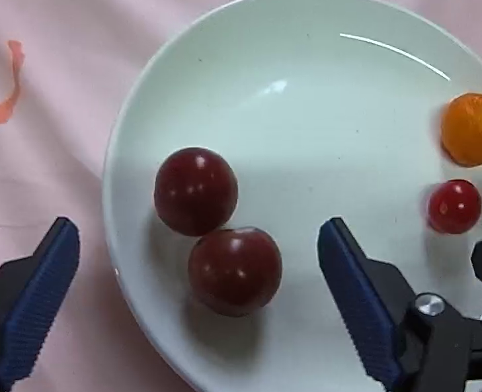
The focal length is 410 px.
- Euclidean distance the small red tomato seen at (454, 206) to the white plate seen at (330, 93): 10.2cm
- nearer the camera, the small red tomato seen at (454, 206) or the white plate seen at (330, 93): The small red tomato
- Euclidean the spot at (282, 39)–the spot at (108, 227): 15.4cm
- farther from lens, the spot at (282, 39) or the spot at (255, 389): The spot at (282, 39)
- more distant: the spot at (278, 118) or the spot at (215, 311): The spot at (278, 118)
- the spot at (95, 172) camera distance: 20.7cm
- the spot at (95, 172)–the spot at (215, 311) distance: 9.9cm
